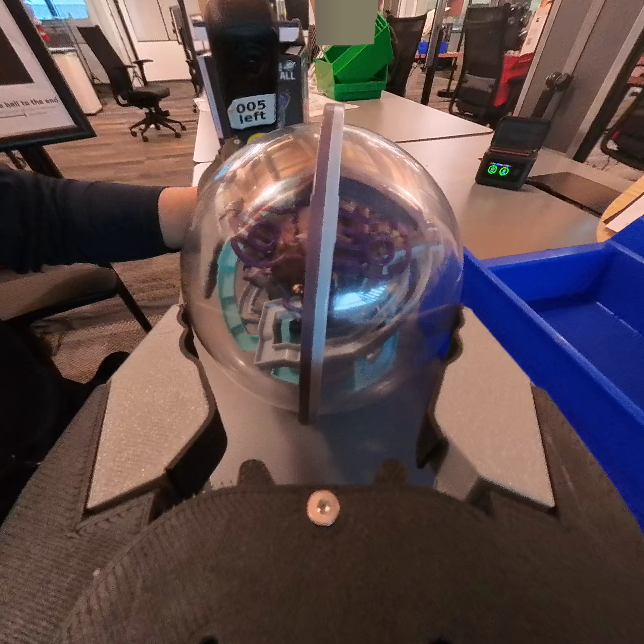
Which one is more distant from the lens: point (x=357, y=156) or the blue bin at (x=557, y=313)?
The blue bin at (x=557, y=313).
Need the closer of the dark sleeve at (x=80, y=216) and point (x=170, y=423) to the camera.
Point (x=170, y=423).
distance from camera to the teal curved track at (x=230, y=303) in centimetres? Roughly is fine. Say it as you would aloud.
Eleven centimetres.
